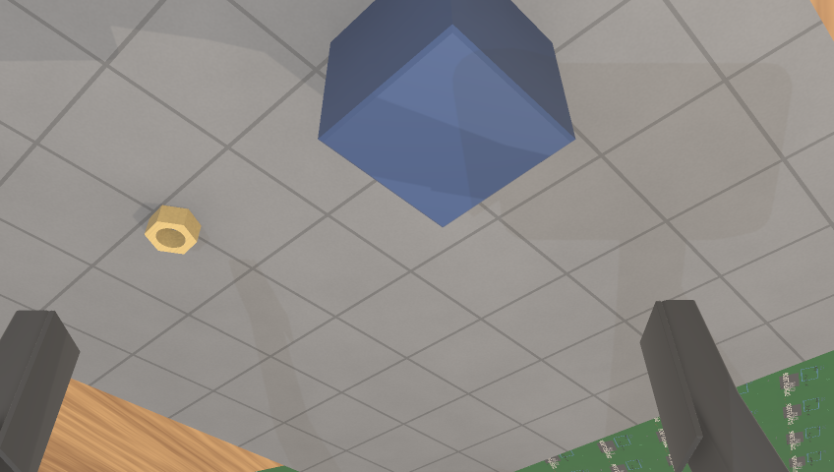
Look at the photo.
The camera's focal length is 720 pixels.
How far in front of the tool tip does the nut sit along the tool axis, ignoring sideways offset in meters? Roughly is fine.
Approx. 0.07 metres.
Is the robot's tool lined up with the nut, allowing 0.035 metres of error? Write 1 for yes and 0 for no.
0
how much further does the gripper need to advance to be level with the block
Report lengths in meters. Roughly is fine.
Approx. 0.03 metres.
